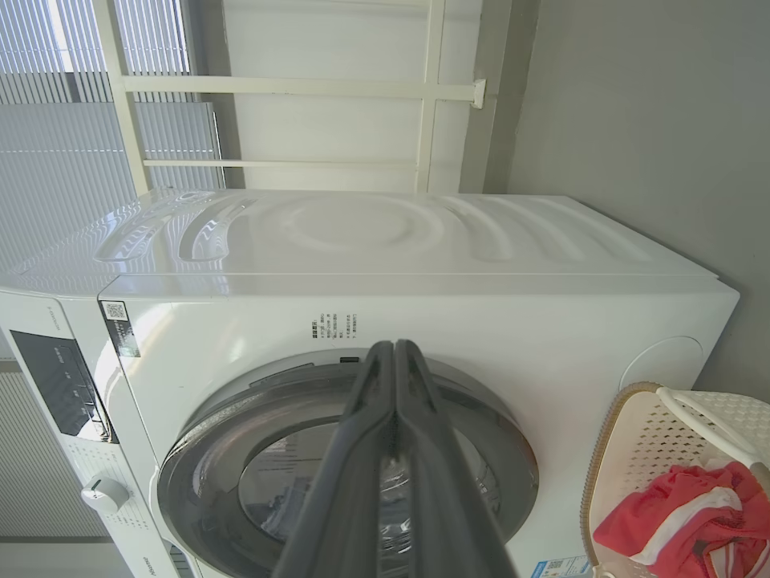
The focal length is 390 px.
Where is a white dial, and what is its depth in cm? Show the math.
Pixel: (103, 494)
Edges: (89, 481), (119, 508)
Size in pixels = √((119 − 89)² + (508 − 481)²) = 40 px
Real size ≈ 4.9 cm
Distance from the camera = focal length × real size / size in pixels = 390 × 4.9 / 40 = 47.8 cm
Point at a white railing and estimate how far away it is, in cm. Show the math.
Pixel: (427, 91)
Edges: (112, 97), (482, 97)
Size in pixels = 482 − 112 = 370 px
Real size ≈ 87.2 cm
Distance from the camera = focal length × real size / size in pixels = 390 × 87.2 / 370 = 91.9 cm
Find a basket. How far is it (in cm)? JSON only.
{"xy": [669, 428], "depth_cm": 44.5}
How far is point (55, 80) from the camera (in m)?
0.96
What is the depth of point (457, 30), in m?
1.02
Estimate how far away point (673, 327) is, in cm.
42.4
